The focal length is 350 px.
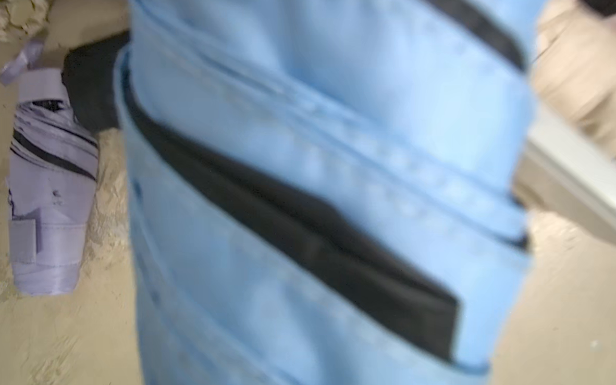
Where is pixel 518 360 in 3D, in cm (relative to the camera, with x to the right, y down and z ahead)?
(15.2, 11.3, 28.4)

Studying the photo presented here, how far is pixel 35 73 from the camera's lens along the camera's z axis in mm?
244

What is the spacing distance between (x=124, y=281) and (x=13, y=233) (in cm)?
8.8

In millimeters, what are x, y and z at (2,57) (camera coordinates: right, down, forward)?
(-262, -109, 269)

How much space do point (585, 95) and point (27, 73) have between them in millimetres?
349

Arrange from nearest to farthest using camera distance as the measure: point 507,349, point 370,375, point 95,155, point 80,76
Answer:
point 370,375 → point 80,76 → point 95,155 → point 507,349

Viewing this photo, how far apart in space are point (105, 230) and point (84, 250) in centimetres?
2.6

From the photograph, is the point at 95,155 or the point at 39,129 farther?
the point at 95,155

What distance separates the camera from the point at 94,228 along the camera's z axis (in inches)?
11.18

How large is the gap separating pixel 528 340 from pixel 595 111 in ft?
0.613

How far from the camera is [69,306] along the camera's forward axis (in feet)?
0.964

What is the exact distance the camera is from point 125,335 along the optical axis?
0.294 metres

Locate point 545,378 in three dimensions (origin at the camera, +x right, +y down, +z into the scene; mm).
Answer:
(170, 124, 284)

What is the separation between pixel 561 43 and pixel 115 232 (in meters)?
0.310

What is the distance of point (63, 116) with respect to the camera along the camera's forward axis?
9.39 inches

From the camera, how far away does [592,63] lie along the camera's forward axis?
14.8 centimetres

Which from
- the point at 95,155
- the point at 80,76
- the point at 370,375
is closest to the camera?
the point at 370,375

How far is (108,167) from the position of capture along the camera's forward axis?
0.907ft

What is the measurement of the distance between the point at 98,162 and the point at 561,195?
0.290 m

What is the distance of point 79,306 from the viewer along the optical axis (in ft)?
0.962

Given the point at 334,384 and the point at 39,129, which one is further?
the point at 39,129

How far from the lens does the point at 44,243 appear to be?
0.795 feet

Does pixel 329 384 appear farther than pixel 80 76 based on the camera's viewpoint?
No
